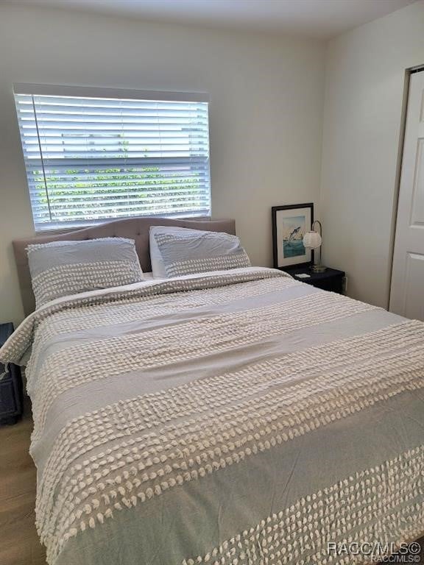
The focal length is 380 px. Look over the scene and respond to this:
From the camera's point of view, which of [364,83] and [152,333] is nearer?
[152,333]

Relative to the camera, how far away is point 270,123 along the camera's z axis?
10.3 feet

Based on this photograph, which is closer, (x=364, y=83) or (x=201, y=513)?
(x=201, y=513)

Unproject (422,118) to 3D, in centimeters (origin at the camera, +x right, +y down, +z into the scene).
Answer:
(142, -110, 256)

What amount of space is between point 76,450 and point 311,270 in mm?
2714

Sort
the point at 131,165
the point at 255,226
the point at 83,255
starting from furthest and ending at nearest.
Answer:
1. the point at 255,226
2. the point at 131,165
3. the point at 83,255

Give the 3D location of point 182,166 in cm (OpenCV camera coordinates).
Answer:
(-23, -89, 292)

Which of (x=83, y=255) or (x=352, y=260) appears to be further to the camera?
(x=352, y=260)

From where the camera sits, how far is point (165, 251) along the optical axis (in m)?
2.54

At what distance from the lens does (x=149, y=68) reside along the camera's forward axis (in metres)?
2.63

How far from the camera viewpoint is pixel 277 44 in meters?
3.00

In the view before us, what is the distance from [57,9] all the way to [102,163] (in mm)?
921

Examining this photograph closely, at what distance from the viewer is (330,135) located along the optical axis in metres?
3.30

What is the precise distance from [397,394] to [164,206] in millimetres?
2162

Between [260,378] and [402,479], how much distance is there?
539 millimetres

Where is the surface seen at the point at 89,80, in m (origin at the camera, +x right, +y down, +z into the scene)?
(-0.80, -1.33, 2.49)

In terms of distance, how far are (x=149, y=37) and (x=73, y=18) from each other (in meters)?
0.49

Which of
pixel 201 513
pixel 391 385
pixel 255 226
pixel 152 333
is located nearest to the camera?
pixel 201 513

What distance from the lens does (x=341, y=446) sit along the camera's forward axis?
1.10 meters

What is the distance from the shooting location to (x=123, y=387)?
4.06ft

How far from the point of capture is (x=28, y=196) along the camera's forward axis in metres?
2.47

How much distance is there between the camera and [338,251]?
11.2 feet

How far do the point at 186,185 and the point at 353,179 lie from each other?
4.53 feet
